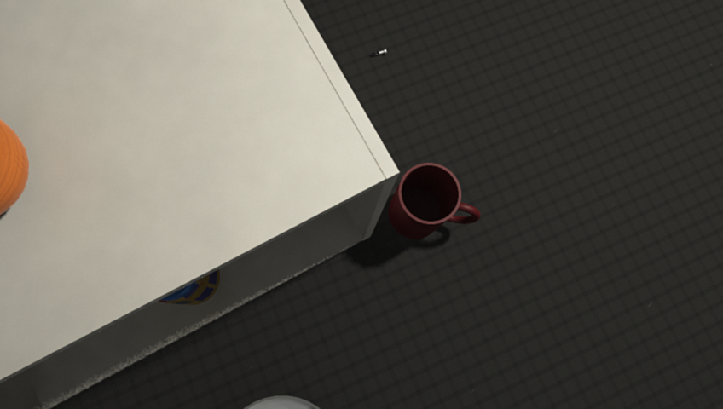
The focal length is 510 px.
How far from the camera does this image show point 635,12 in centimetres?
78.5

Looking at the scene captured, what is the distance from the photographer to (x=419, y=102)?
0.734m

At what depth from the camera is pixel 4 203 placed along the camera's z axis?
0.327m

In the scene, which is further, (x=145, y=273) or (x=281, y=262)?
(x=281, y=262)

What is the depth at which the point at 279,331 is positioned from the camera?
0.655 m

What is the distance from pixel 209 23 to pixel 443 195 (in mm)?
367

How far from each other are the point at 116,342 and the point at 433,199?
44.6 centimetres

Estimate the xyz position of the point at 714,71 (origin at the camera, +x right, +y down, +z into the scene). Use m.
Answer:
(0.536, -0.202, 0.770)

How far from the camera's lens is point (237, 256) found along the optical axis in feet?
1.183

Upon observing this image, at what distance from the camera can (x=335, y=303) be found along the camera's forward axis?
2.188 feet

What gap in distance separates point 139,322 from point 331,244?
10.20 inches

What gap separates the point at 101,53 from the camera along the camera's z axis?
38.8 centimetres

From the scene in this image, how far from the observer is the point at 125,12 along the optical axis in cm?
39.6

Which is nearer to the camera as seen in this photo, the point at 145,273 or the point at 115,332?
the point at 145,273

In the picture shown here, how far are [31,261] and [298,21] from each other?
26.2 centimetres

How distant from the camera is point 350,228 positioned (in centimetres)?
67.8

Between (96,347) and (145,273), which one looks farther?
(96,347)

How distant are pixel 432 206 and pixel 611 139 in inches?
11.24

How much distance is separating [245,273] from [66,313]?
0.316m

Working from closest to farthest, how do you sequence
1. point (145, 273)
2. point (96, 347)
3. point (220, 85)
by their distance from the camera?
point (145, 273) < point (220, 85) < point (96, 347)

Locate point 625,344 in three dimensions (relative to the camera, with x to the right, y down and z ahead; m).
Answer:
(0.350, 0.186, 0.675)

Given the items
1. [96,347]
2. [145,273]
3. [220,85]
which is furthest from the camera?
[96,347]

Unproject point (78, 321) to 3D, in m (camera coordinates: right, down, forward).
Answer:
(-0.193, 0.080, 0.345)
